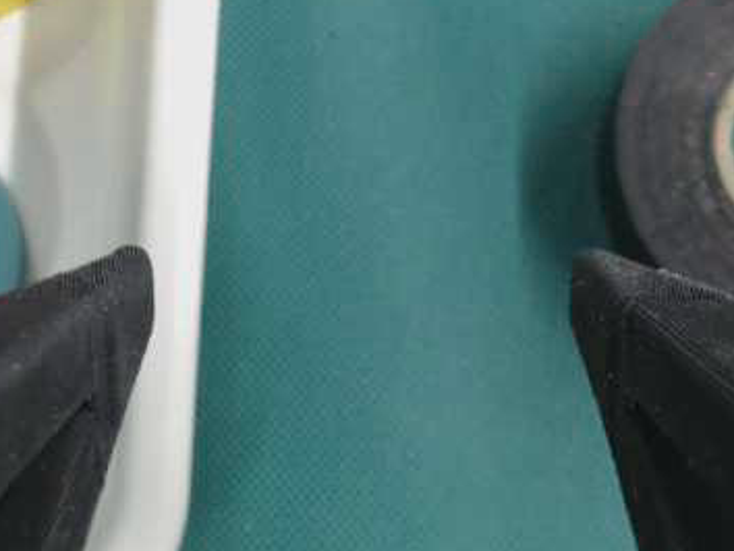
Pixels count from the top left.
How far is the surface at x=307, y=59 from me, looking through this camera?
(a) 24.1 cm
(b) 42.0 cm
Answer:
a
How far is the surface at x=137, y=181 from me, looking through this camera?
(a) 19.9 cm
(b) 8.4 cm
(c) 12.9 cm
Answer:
a
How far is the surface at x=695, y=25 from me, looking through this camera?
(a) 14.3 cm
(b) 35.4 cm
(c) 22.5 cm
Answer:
c
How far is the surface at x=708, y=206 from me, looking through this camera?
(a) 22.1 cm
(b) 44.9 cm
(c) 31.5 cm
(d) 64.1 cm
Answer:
a
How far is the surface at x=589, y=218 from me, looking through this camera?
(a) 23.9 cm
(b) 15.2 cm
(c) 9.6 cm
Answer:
a
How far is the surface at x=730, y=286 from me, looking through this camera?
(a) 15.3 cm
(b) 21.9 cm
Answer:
b
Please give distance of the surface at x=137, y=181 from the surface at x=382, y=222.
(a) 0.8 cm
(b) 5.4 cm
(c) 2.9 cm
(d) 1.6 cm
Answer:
b
